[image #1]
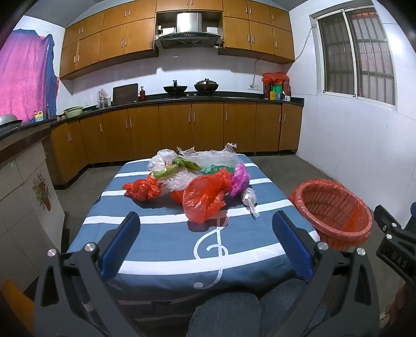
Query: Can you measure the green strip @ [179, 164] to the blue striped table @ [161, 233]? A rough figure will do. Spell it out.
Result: Eight inches
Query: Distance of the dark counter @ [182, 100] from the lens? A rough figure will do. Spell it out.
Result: Sixty-five inches
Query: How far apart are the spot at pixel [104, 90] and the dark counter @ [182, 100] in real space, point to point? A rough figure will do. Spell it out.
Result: Forty-eight inches
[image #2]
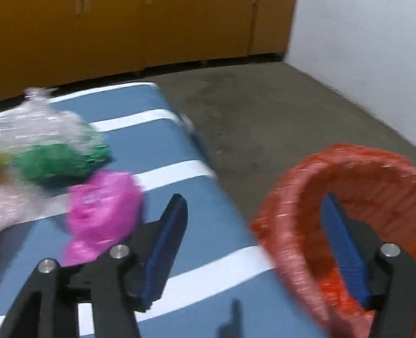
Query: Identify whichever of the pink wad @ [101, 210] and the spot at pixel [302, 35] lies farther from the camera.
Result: The spot at pixel [302, 35]
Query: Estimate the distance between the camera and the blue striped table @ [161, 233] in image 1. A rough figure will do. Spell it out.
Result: Twelve inches
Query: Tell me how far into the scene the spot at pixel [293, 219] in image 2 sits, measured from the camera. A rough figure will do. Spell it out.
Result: Ten inches
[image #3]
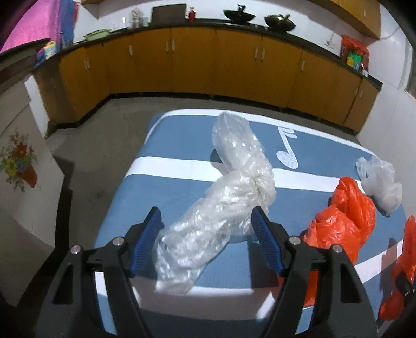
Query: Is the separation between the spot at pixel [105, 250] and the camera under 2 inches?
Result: No
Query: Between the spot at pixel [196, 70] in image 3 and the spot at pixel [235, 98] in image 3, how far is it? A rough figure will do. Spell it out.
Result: Eighteen inches
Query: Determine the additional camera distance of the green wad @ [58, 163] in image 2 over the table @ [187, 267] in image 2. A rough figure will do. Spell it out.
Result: Two inches
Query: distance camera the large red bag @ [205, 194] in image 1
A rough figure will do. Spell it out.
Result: Thirteen inches
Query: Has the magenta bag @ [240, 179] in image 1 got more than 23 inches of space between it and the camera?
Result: No
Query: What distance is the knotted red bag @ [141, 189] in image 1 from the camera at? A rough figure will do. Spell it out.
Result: Fifteen inches
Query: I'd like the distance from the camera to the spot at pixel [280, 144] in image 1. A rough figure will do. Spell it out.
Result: Eighty-one inches
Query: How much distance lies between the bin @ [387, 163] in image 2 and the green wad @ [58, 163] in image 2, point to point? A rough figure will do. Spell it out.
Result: Sixteen inches
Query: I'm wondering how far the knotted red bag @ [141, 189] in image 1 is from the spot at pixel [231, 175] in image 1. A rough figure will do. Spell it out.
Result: Nine inches
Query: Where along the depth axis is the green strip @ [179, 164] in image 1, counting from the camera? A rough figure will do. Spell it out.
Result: Seventeen inches
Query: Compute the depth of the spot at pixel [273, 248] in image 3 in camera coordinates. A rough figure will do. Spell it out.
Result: Three inches
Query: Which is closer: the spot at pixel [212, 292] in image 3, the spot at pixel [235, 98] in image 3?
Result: The spot at pixel [212, 292] in image 3
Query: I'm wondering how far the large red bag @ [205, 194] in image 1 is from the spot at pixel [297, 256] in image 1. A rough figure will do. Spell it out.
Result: Eleven inches
